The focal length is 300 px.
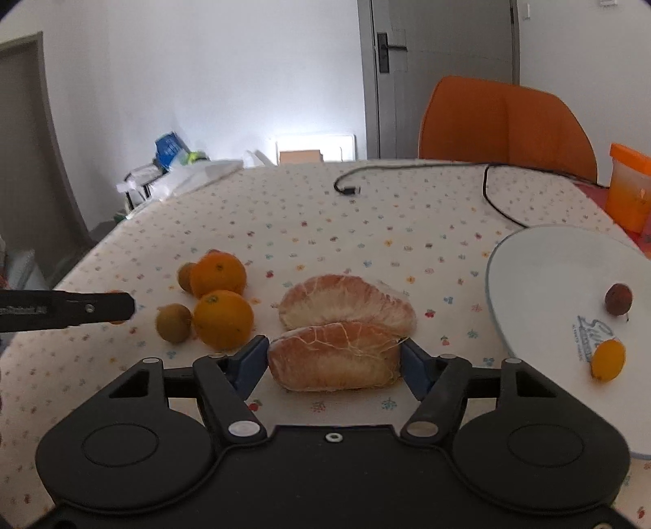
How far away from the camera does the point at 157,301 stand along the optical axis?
0.758 feet

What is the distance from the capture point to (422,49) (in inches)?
49.31

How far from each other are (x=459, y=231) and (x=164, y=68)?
2064 mm

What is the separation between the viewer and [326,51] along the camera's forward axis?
4.391 feet

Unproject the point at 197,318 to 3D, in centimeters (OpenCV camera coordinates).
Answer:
(-8.6, 3.1, 17.6)

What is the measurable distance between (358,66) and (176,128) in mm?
1218

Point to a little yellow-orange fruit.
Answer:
[608,359]

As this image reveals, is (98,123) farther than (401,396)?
Yes

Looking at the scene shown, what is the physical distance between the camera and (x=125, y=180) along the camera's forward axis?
1.649m

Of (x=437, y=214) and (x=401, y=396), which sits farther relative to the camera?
(x=437, y=214)

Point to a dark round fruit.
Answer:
(618,299)

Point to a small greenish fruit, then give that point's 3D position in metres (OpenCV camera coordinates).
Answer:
[173,322], at (-0.109, 0.037, 0.184)

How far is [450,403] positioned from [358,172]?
0.419m

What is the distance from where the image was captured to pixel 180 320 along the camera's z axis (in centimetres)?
18.7

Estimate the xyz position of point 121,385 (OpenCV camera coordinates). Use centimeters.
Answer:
(-6.1, 3.4, 6.7)

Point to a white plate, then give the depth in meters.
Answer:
(540, 268), 0.194 meters

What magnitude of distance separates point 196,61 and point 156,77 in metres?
0.327

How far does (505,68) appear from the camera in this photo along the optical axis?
3.989ft

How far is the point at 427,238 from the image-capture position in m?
0.276

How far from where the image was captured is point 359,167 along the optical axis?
468mm

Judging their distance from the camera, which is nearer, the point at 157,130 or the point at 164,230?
the point at 164,230
